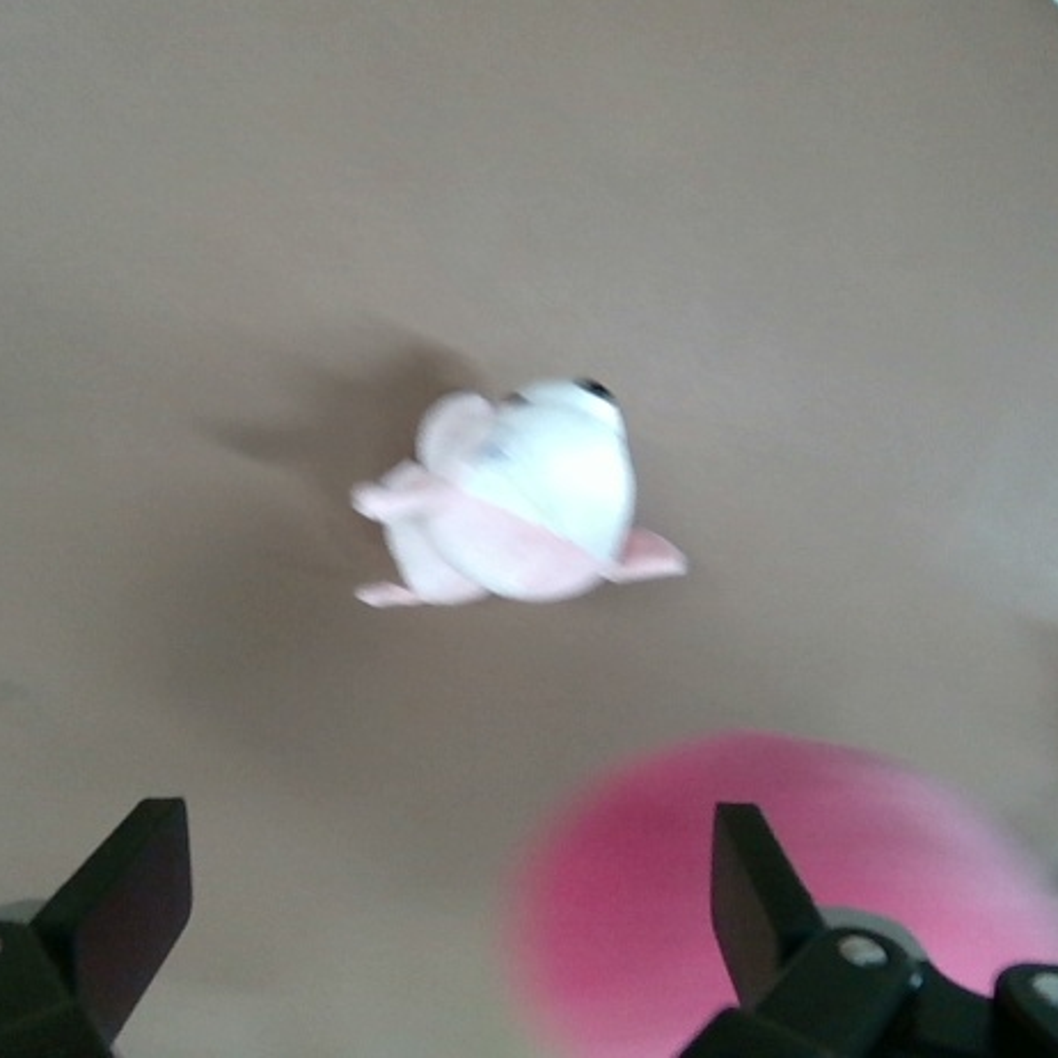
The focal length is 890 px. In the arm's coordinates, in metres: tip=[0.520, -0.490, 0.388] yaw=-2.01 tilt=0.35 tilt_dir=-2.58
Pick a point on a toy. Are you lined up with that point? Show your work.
Toy: pixel (511, 507)
Going straight down, the gripper lands at: (293, 455)
Gap right in the picture ≈ 0.085 m
Gap up in the picture ≈ 0.001 m
Picture right, in the arm's axes = (cos(yaw), sin(yaw)) = (cos(-2.01), sin(-2.01)) = (-0.425, -0.905)
Picture up, in the arm's axes = (-sin(yaw), cos(yaw)) = (0.905, -0.425)
Move = gap right × picture right + gap up × picture up = 0.085 × (-0.425, -0.905) + 0.001 × (0.905, -0.425) = (-0.035, -0.077) m
Goal = tip + move = (0.520, -0.490) + (-0.035, -0.077) = (0.485, -0.567) m
Length of the move = √((-0.035)² + (-0.077)²) = 0.085 m
Lined up (within 0.02 m)? 0.085 ≥ 0.02, so no
